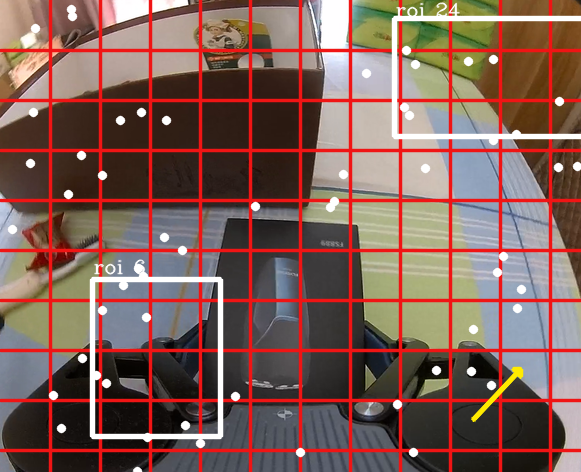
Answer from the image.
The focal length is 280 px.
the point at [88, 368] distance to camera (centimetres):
6.5
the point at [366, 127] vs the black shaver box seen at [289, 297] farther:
point at [366, 127]
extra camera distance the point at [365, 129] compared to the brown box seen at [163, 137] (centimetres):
12.5
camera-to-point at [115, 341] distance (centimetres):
16.3
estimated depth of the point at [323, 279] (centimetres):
12.4
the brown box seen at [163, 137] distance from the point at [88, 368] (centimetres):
14.4
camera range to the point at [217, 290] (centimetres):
12.0
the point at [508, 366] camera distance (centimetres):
15.4
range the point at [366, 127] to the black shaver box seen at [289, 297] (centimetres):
24.2
